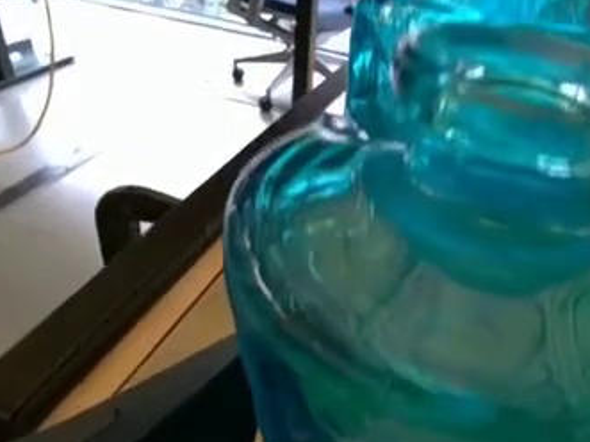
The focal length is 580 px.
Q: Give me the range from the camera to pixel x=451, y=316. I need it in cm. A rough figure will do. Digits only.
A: 6
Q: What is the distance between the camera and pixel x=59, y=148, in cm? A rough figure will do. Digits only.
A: 223
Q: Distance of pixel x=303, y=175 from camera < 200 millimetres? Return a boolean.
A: true
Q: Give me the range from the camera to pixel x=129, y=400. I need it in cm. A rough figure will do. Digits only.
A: 8
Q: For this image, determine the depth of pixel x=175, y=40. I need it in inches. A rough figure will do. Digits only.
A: 128
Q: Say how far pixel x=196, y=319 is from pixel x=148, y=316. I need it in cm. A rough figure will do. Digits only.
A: 3
